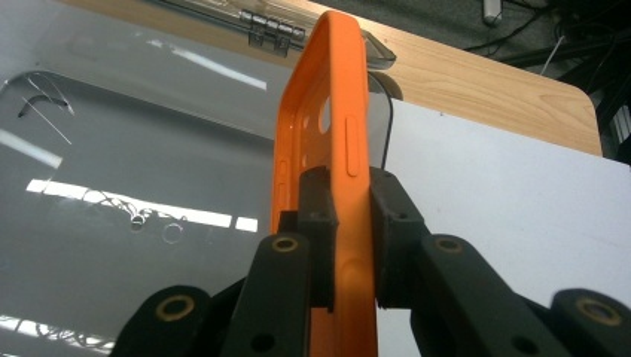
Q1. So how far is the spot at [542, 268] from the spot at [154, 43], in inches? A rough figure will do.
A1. Measured in 3D, the distance from the spot at [542, 268] to the spot at [154, 43] is 14 in.

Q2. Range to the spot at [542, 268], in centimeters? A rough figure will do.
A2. The distance between the lens and the spot at [542, 268] is 25 cm.

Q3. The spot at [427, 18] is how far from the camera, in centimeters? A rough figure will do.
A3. From where the picture was taken, the spot at [427, 18] is about 125 cm away.

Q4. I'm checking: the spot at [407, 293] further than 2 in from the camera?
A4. Yes

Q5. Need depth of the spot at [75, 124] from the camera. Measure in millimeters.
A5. Relative to the camera, the spot at [75, 124] sits at a depth of 209 mm.

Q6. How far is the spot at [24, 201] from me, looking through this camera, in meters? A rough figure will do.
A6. From where the picture was taken, the spot at [24, 201] is about 0.19 m away.

